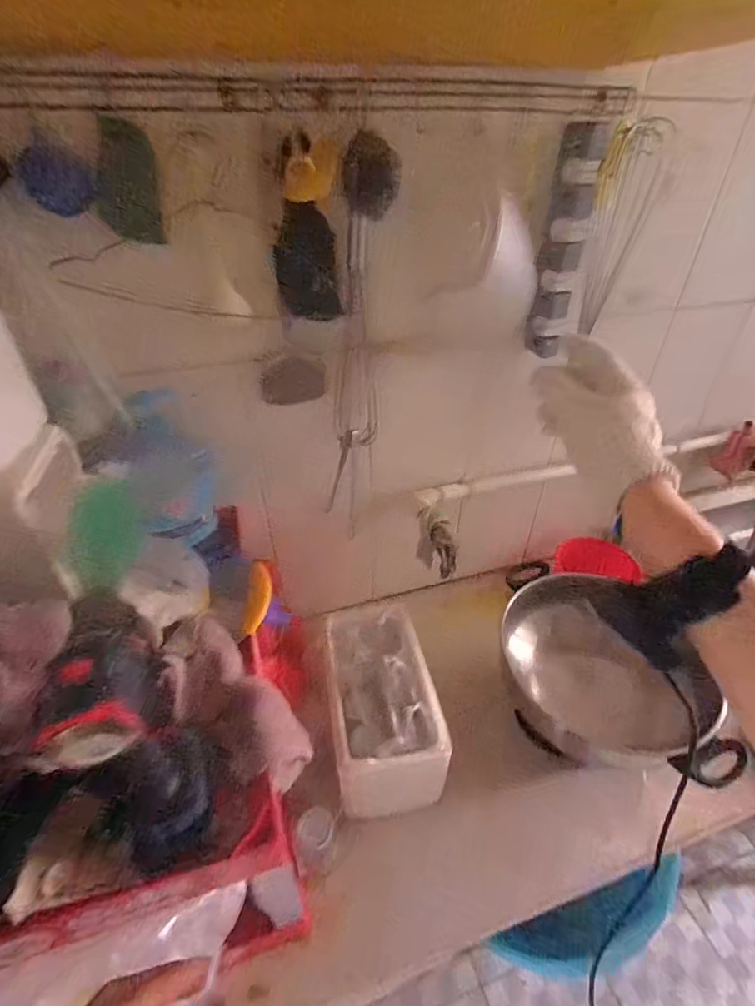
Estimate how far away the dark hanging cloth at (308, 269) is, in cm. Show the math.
Edges: (300, 203), (312, 320)
Physical size ≈ 16.0 cm
Apparent size = √((312 - 300)² + (320 - 203)²) = 118 px
Focal length ≈ 460 px
Distance = focal length · physical size / apparent size = 460 · 16.0 / 118 = 62.4 cm
